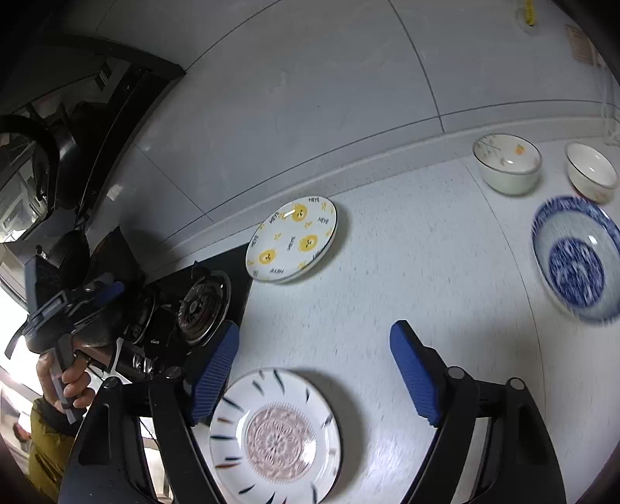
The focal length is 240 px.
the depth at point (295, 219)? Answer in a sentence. From the lens, point (295, 219) is about 424 mm away.
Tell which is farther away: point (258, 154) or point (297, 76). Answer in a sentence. From the camera's viewpoint, the farther of point (258, 154) and point (297, 76) is point (258, 154).
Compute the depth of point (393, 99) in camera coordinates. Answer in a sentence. The depth of point (393, 99) is 304 mm.
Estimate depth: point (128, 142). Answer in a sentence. The depth of point (128, 142) is 373 mm.
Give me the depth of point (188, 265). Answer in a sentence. Point (188, 265) has a depth from the camera of 588 mm.
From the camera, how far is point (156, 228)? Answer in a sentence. Seen from the camera, point (156, 228) lies at a depth of 662 mm.
